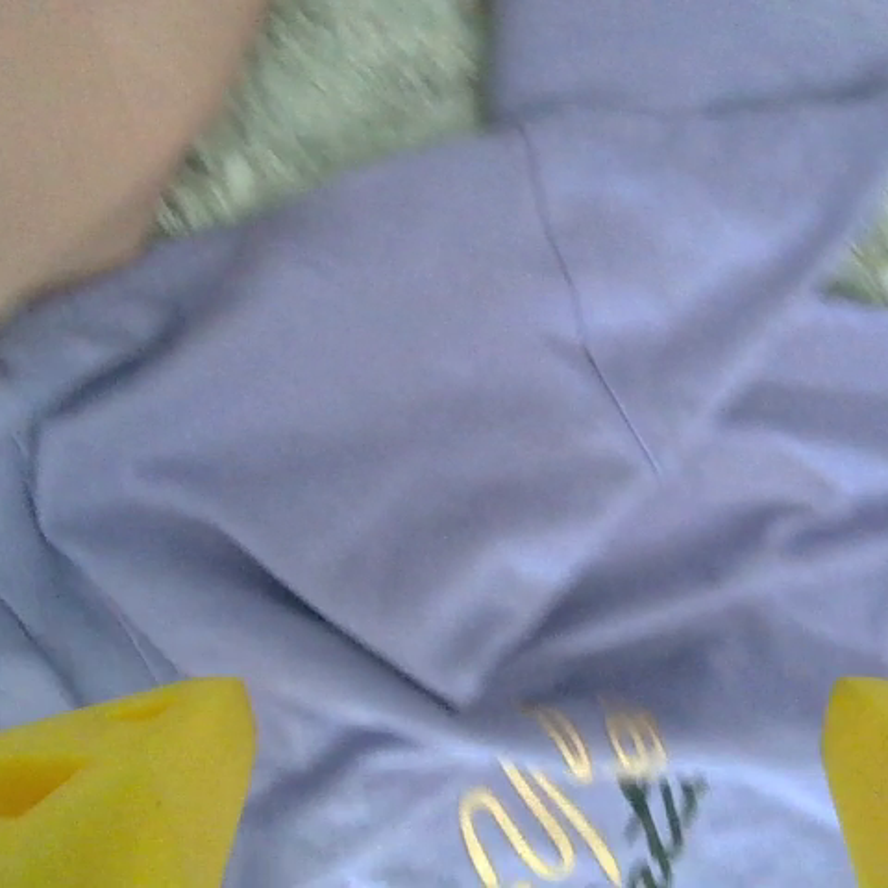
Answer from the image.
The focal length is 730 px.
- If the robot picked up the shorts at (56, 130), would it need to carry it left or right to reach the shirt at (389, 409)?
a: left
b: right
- b
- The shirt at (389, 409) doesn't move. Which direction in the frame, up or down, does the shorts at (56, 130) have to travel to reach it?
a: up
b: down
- b
